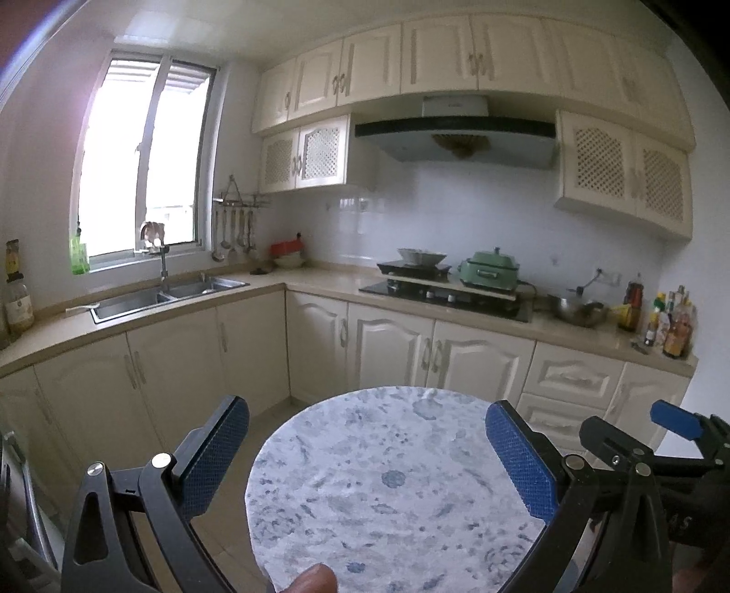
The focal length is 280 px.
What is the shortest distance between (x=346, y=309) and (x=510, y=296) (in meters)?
0.746

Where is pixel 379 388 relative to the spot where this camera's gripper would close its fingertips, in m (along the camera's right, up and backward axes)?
(0.028, -0.119, -0.537)

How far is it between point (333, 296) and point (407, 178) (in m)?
0.881

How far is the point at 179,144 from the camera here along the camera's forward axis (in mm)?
1281

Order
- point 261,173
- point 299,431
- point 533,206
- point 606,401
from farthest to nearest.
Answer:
point 261,173
point 533,206
point 606,401
point 299,431

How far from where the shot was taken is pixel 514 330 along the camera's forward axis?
1.031 metres

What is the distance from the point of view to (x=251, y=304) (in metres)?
1.326

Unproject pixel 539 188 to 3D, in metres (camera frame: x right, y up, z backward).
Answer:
(0.932, 0.727, -1.264)

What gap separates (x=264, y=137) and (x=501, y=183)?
159.7 centimetres

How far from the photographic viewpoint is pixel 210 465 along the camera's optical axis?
7.8 centimetres

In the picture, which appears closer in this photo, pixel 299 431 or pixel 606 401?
pixel 299 431

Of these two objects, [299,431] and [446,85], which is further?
[446,85]

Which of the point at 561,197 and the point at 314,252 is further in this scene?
the point at 314,252

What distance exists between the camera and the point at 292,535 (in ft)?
0.964

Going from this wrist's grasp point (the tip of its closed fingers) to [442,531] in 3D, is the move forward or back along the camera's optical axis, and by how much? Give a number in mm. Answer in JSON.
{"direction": "forward", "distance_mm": 181}

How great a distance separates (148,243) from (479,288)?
1.612 meters

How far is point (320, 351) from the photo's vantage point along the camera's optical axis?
5.022ft

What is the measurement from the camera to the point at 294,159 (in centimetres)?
162.2

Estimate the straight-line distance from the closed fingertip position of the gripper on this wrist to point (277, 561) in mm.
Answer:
299

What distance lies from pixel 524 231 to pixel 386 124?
0.911 metres

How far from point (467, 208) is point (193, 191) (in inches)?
66.08

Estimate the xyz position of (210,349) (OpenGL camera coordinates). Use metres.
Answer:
(-0.691, -0.119, -1.157)

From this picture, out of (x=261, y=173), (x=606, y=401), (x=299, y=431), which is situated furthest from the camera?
(x=261, y=173)

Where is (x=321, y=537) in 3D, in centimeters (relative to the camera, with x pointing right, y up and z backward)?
(-5.8, -27.6, -29.7)

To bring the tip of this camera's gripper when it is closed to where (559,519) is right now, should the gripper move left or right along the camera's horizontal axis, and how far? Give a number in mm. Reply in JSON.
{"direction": "right", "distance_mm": 47}

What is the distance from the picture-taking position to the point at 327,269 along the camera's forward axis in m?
1.967

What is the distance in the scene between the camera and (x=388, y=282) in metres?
1.493
